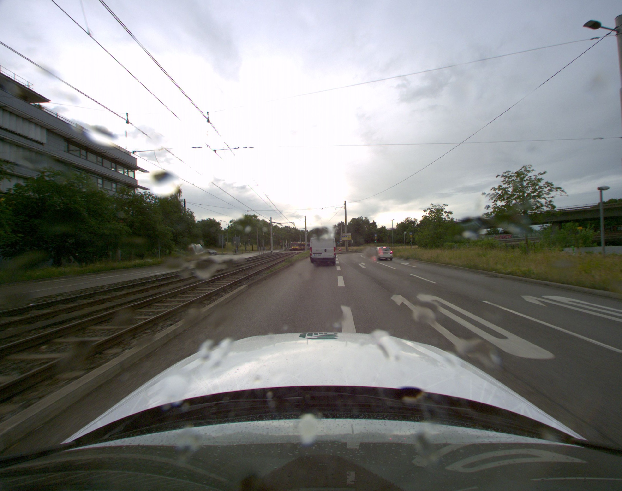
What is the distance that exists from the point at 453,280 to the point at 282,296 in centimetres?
742

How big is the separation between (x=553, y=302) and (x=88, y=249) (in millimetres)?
31199

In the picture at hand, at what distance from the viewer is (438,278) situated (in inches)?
412

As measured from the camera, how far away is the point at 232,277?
42.1 feet

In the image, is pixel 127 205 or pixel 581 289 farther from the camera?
pixel 127 205

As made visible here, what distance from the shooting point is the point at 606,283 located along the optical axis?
7.21 m

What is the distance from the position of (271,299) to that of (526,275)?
1041 cm

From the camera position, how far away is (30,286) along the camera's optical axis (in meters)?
13.0

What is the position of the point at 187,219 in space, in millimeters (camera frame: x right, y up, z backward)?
(-22141, 4302, -40164)

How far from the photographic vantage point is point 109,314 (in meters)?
5.69

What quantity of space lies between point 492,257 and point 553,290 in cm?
796

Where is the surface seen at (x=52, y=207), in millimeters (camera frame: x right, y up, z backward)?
(-23787, 3293, -21057)

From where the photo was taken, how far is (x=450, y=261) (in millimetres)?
16671

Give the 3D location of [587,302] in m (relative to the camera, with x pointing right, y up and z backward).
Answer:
(6.93, -1.48, -5.94)

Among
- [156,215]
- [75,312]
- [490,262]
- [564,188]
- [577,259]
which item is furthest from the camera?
[156,215]

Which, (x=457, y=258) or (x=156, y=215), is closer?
(x=457, y=258)

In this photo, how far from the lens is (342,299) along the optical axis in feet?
21.8

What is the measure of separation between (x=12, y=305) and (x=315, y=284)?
9.26 m

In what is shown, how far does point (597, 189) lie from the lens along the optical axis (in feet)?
39.5

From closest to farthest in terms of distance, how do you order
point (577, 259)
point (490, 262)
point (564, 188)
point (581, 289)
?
point (581, 289) < point (577, 259) < point (490, 262) < point (564, 188)

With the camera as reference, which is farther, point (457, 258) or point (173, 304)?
point (457, 258)

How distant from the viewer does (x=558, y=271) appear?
8.93 meters

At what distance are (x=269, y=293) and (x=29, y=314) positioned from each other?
21.6 ft
